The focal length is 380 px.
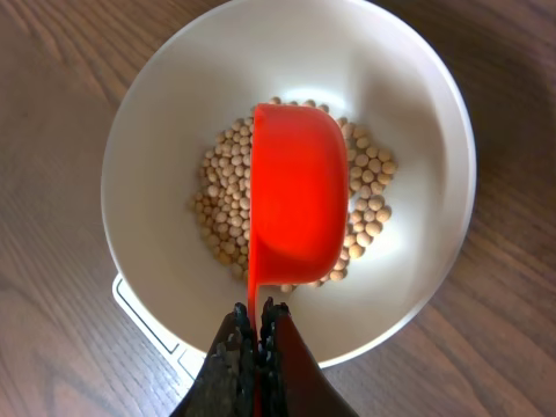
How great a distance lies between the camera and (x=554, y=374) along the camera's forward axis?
21.4 cm

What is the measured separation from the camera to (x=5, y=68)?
36.1 centimetres

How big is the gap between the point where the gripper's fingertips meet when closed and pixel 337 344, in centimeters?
7.1

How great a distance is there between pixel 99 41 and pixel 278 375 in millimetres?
360

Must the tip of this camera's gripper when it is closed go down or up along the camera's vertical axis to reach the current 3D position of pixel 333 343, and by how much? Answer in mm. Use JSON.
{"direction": "down", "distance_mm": 21}

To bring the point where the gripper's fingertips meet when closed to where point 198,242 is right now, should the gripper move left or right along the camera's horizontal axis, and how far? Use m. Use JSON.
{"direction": "left", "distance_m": 0.041}

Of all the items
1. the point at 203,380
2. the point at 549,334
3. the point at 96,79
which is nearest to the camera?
the point at 203,380

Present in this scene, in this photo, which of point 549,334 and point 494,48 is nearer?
point 549,334

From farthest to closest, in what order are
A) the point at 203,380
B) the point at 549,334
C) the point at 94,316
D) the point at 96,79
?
the point at 96,79, the point at 94,316, the point at 549,334, the point at 203,380

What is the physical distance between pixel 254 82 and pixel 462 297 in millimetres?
175

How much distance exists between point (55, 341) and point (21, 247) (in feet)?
0.308

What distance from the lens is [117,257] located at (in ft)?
0.583

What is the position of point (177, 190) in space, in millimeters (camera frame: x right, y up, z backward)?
(-62, 11, -226)

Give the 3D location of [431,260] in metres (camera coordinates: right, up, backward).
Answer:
(0.059, -0.020, -0.151)

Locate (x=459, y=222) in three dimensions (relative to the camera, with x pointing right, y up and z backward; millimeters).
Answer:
(65, -5, -140)

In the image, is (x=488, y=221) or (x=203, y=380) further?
(x=488, y=221)

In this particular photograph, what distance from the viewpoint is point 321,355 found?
15.3 centimetres

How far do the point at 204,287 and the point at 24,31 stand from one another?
34.9 centimetres

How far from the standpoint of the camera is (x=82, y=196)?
0.315 m

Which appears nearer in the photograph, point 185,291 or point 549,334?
point 185,291

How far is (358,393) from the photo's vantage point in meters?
0.239

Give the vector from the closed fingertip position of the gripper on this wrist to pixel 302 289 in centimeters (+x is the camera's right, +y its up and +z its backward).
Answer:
(2.2, -1.1, -11.8)

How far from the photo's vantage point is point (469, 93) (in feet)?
0.786

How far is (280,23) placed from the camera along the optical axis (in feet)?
0.597

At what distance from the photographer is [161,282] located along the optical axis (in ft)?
0.612

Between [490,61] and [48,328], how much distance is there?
0.389 meters

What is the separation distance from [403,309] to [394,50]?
0.104m
